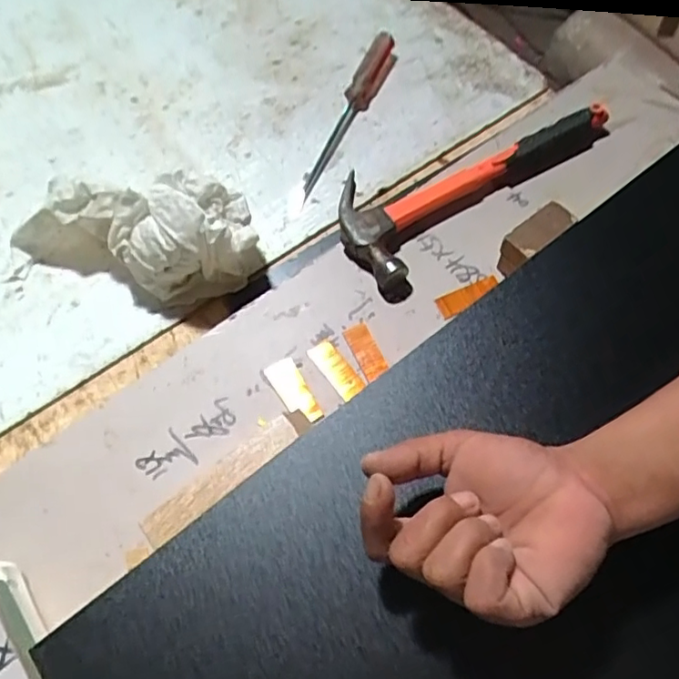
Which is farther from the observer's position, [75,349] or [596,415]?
[75,349]

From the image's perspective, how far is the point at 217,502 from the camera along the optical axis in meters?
0.35

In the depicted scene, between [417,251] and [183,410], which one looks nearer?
[183,410]

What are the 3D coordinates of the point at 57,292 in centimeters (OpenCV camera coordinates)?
(-23.2, -3.9, 48.8)

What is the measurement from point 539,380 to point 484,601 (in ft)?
0.57

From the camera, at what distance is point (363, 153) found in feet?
1.83

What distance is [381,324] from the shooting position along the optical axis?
44.5 centimetres

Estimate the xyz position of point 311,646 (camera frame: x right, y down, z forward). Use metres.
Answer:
(-0.016, 0.172, 0.332)

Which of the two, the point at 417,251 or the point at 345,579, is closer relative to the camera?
the point at 345,579

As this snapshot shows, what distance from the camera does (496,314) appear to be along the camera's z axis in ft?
1.32

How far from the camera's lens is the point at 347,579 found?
0.34 meters

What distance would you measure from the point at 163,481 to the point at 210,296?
6.13 inches

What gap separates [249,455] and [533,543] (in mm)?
171

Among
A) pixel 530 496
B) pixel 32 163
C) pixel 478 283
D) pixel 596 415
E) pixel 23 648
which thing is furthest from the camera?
pixel 32 163

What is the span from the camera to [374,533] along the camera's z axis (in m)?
0.29

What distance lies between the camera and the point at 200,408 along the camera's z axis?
0.42 m

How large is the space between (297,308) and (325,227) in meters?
0.10

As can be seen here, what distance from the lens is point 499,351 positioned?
39.5 centimetres

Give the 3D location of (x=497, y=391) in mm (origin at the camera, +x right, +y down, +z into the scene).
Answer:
(103, 34, 385)

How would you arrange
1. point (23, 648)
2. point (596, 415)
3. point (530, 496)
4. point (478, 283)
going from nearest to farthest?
point (530, 496), point (23, 648), point (596, 415), point (478, 283)

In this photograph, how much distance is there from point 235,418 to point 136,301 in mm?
141

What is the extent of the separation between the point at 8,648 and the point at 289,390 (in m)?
0.22

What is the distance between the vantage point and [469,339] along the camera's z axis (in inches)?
15.51
